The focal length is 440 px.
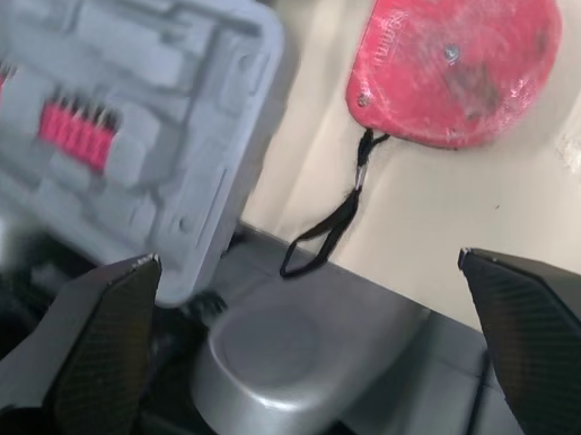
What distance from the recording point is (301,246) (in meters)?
0.17

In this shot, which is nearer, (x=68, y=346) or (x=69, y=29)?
(x=68, y=346)

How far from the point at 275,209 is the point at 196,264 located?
3.8cm

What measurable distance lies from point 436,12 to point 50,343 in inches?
5.45

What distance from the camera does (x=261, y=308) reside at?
279mm

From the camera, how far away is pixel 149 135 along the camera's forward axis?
182 millimetres

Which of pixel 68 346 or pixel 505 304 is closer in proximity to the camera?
pixel 68 346

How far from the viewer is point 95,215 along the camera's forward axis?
20.0 centimetres

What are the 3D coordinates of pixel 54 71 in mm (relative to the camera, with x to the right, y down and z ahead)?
(-116, -72, 211)

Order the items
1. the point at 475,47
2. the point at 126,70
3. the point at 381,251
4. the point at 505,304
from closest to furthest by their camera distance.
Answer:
the point at 505,304 → the point at 475,47 → the point at 381,251 → the point at 126,70

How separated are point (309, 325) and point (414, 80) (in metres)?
0.17

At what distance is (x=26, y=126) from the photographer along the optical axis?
0.676 feet

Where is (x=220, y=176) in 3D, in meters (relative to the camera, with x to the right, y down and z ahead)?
(-0.026, -0.015, 0.162)

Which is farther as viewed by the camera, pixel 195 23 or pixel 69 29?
pixel 69 29

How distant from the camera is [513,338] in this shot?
0.271 feet

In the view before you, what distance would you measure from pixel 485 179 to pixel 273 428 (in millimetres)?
170

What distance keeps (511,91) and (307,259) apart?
3.50 inches

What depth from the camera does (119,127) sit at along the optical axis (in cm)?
19.0

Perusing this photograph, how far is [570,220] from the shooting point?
0.467ft

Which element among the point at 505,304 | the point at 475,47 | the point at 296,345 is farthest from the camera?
the point at 296,345

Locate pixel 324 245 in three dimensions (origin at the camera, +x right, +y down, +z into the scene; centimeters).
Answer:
(1.3, 1.0, 16.8)

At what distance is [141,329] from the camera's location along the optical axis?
0.09m

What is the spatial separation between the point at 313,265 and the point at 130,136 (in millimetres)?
94
